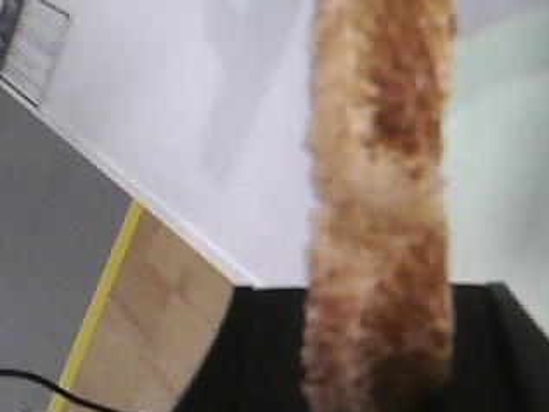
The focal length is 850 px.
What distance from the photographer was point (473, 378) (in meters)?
0.099

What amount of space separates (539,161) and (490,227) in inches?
1.23

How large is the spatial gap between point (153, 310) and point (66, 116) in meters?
1.432

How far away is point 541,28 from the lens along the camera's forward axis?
292 mm

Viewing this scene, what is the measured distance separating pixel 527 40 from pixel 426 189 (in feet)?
0.733

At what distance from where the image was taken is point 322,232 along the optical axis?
0.099 meters

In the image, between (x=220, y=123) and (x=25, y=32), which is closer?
(x=220, y=123)

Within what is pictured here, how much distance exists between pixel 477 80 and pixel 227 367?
0.242 metres

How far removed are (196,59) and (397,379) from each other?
416 mm

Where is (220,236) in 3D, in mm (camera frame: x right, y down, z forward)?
(-28, 15, 451)

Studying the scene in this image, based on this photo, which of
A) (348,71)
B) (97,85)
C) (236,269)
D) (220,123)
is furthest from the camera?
(97,85)

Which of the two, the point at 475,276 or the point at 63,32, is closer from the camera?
the point at 475,276

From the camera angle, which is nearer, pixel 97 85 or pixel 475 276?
pixel 475 276

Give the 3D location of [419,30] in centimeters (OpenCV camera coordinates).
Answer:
(1.6, -1.9, 9.2)

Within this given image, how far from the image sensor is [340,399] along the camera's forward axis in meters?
0.094

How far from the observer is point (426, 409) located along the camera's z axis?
0.095 m

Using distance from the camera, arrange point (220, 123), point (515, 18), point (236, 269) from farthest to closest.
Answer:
point (220, 123), point (236, 269), point (515, 18)

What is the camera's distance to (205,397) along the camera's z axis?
98 millimetres

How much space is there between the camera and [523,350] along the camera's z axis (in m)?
0.100

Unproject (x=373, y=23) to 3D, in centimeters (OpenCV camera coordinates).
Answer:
(1.1, -2.0, 9.2)

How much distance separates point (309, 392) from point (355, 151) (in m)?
0.027

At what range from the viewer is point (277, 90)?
43.3 centimetres

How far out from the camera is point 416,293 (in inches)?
3.80
